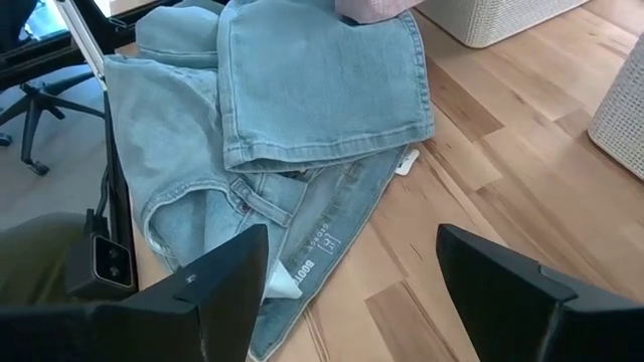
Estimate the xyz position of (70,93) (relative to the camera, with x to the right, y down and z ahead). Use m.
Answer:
(-1.608, -0.558, 2.027)

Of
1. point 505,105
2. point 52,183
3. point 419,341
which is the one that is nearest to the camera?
point 419,341

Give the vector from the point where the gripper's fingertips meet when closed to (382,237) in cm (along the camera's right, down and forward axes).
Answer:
(4.1, 3.3, 19.1)

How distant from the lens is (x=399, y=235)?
0.983 ft

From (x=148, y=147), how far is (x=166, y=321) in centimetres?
27.4

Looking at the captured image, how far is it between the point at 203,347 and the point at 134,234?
330 millimetres

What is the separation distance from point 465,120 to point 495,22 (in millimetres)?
135

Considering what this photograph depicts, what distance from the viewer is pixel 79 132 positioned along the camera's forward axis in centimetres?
184.1

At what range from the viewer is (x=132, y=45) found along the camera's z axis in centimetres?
55.1

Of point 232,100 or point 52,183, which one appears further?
point 52,183

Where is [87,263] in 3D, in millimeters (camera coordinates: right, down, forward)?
(-196, 67, 264)

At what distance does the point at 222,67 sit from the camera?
295mm

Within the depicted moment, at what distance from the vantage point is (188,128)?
28.8 cm

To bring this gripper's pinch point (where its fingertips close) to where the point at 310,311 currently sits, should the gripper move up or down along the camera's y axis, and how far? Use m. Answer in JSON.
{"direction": "down", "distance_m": 0.090}

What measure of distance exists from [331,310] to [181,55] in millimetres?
286

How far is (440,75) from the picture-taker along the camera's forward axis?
410 mm

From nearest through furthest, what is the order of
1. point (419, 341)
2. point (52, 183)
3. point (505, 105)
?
point (419, 341)
point (505, 105)
point (52, 183)

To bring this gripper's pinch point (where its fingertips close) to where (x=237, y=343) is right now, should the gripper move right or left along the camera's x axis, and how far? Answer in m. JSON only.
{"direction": "left", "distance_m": 0.032}

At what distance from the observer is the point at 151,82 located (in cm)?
29.1

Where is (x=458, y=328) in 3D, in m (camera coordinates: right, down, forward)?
(0.102, 0.114, 0.251)

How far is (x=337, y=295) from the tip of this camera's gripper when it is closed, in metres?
0.186

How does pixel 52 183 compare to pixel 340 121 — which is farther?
pixel 52 183

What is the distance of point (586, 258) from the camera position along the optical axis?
26.6 cm

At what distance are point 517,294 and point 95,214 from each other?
36.4cm

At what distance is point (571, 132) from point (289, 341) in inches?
13.60

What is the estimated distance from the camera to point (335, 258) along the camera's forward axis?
287mm

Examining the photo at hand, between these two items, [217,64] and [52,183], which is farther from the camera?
[52,183]
